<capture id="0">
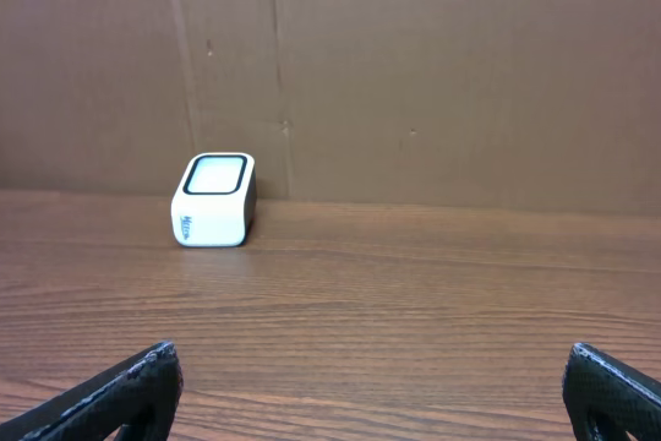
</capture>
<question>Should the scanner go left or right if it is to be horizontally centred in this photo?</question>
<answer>right</answer>
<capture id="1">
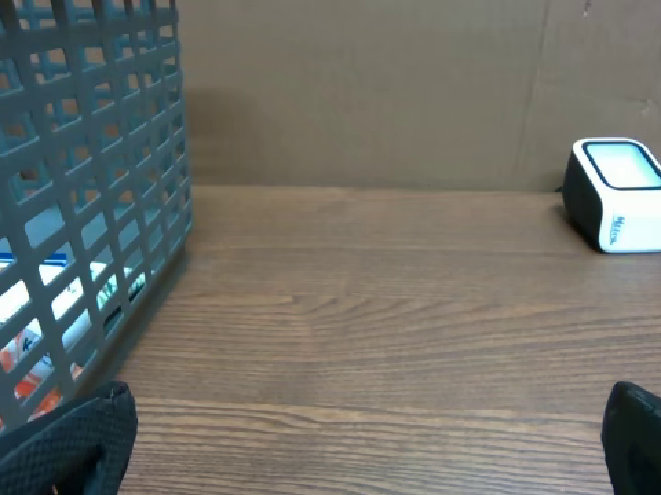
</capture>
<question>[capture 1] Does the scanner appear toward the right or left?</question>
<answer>right</answer>
